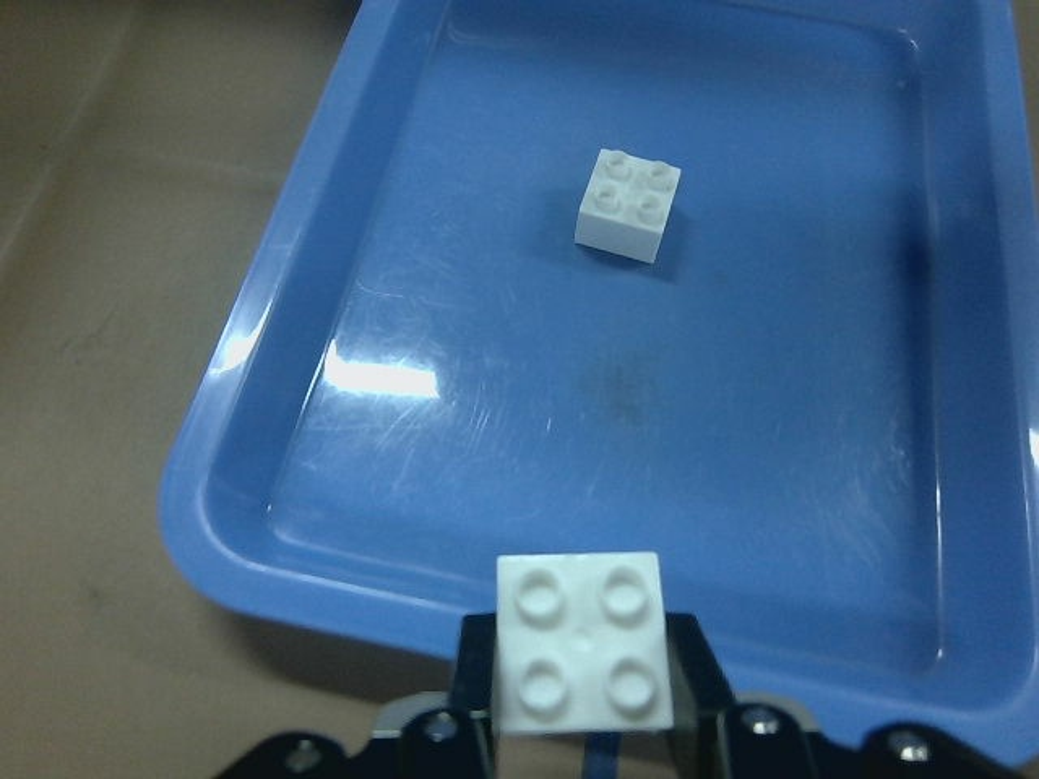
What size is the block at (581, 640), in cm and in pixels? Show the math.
Physical size ≈ 3.0 cm
Edges: (580, 555), (584, 731)
Size in pixels = √((584 - 580)² + (731 - 555)²) = 176 px
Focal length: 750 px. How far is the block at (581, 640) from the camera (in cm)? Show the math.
Depth = focal length × physical size / size in pixels = 750 × 3.0 / 176 = 12.8 cm
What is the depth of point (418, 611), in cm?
20.2
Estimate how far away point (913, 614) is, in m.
0.23
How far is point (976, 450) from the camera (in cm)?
24.6
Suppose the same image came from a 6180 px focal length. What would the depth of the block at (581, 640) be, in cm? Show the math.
Depth = focal length × physical size / size in pixels = 6180 × 3.0 / 176 = 105.3 cm
